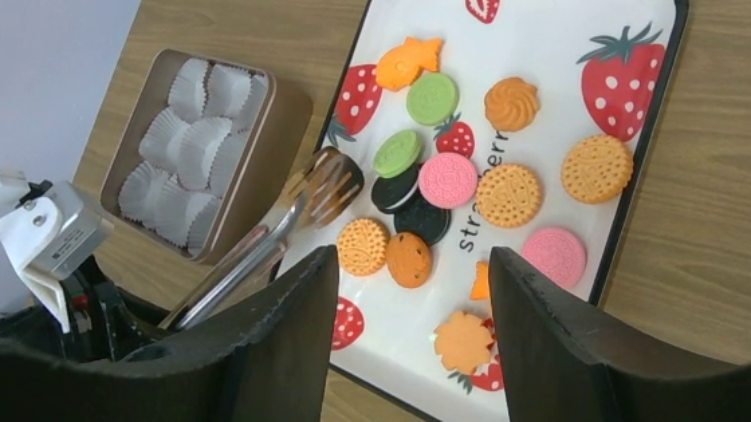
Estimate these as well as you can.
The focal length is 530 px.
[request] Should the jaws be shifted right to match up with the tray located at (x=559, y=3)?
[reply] Yes.
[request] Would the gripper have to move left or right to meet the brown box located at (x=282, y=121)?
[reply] Left.
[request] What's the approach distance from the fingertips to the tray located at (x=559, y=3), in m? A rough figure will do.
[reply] 0.29 meters.
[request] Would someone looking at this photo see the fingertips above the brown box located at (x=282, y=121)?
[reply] No.
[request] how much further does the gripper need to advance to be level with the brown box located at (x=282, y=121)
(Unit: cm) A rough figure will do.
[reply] 28 centimeters.
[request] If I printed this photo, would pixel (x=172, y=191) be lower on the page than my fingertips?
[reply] No.
